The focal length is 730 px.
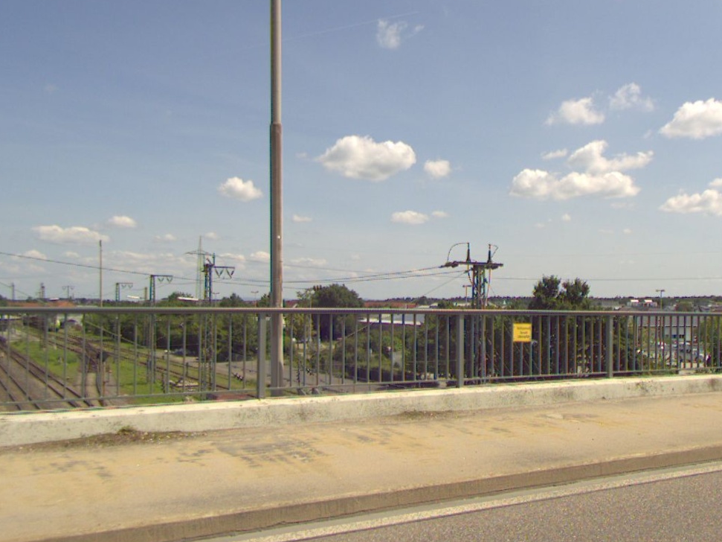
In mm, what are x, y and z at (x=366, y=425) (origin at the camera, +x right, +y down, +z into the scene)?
(59, 1449, 7109)

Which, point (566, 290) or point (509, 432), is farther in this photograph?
point (566, 290)

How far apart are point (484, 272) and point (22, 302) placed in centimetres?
2571

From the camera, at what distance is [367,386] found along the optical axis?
819 cm

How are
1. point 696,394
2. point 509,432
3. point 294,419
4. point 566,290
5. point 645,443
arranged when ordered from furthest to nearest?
point 566,290 > point 696,394 > point 294,419 > point 509,432 > point 645,443

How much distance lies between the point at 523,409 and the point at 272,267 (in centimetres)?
325

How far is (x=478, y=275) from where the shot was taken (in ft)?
101

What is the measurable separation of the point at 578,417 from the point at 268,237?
3.82 meters

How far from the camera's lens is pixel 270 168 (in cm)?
797

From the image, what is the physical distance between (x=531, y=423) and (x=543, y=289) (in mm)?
56237

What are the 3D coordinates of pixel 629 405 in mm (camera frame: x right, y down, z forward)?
(3194, 1528, 8537)

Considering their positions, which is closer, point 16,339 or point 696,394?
point 16,339

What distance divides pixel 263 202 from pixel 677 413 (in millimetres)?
5097

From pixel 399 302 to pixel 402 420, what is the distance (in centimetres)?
133

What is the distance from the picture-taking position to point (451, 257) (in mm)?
30685

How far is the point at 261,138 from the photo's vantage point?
7976mm

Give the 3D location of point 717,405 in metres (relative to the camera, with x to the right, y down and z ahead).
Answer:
(4.38, 1.58, 8.76)

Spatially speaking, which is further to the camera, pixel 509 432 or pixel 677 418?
pixel 677 418

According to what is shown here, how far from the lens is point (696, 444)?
675 centimetres

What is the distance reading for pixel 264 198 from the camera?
7932 mm

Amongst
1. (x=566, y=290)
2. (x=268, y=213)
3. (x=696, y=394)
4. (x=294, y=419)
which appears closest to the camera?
(x=294, y=419)

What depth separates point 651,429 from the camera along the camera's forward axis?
7.07 meters

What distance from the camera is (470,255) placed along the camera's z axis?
30630mm
